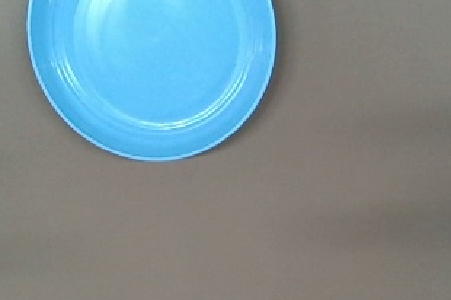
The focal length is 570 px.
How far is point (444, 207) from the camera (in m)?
0.507
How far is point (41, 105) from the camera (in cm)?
49.2
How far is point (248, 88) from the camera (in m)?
0.468
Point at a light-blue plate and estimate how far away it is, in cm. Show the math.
Location: (153, 29)
Opposite edges: (28, 32), (275, 32)
Apparent span = 275 - 28 = 247 px
Actual span ≈ 19.9 cm
Distance = focal length × actual span / apparent span = 570 × 19.9 / 247 = 45.9 cm
